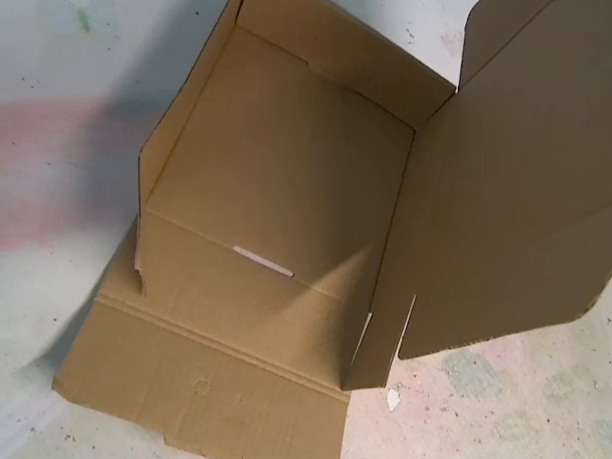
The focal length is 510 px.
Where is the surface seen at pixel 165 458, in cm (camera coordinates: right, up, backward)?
(-6.7, -10.6, -26.4)

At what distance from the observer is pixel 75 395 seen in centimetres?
25.7

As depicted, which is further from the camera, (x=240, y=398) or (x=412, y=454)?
(x=412, y=454)

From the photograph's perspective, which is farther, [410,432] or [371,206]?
[371,206]

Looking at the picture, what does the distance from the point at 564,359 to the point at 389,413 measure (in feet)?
0.521

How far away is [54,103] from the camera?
29.9 centimetres

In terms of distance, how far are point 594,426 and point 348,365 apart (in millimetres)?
211

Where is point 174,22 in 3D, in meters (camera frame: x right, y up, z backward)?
(-0.082, 0.123, -0.341)

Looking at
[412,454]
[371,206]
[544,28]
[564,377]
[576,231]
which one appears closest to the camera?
[576,231]

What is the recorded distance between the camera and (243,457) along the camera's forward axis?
27.1 cm

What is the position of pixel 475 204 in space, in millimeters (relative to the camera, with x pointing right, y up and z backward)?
(88, 11, -257)

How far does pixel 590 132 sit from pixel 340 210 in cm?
17.0

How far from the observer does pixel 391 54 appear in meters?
0.337

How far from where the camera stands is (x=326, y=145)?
34.6cm

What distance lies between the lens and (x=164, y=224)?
0.295m

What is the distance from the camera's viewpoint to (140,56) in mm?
325

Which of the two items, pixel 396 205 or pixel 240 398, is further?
pixel 396 205

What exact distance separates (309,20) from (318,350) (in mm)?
194

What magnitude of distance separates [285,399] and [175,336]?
0.219 ft

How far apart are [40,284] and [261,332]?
0.111m

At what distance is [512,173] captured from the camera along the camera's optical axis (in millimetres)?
235

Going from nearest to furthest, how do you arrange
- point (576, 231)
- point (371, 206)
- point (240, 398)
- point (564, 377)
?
point (576, 231)
point (240, 398)
point (371, 206)
point (564, 377)

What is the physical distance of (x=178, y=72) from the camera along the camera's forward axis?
331 millimetres
